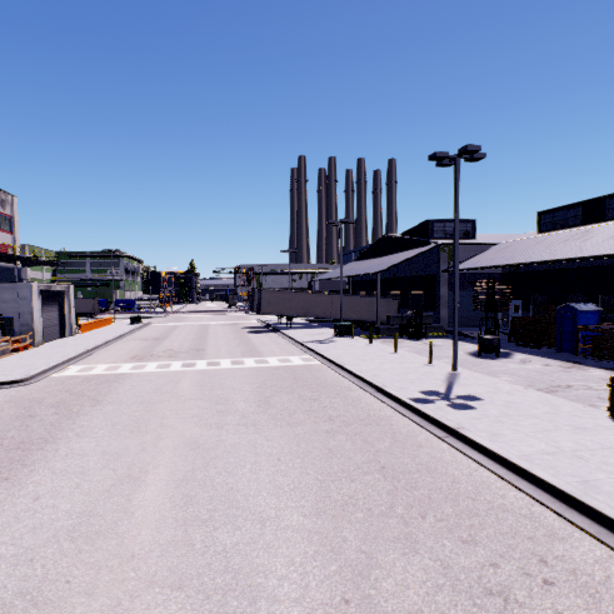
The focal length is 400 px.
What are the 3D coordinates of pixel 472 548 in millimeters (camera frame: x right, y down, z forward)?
(2592, 3841, 6492)

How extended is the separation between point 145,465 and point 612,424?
12.6 meters

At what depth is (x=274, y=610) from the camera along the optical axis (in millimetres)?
5047

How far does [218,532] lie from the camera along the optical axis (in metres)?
6.69

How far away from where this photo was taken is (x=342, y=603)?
5.23m

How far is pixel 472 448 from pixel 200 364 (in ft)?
52.6

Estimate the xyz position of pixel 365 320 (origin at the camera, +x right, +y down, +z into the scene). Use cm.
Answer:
(627, 160, 4445)

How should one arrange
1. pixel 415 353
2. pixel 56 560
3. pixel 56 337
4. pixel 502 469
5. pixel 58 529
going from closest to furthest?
pixel 56 560, pixel 58 529, pixel 502 469, pixel 415 353, pixel 56 337

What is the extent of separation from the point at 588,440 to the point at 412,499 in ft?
18.3

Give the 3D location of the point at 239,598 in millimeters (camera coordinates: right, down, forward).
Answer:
(-919, 3939, 5227)

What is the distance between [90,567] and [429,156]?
62.5 ft

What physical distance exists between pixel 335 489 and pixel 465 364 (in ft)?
50.9

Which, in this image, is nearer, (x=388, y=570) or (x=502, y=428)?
(x=388, y=570)

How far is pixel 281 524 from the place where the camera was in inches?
275

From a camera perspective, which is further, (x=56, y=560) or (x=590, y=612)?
(x=56, y=560)

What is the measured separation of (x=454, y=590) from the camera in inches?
219

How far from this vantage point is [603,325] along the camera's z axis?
23303mm

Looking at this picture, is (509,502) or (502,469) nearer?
(509,502)

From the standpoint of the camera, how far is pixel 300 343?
1190 inches

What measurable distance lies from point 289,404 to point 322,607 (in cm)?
943

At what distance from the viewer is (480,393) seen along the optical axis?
1520 centimetres

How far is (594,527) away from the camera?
278 inches

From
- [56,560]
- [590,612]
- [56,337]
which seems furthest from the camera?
[56,337]
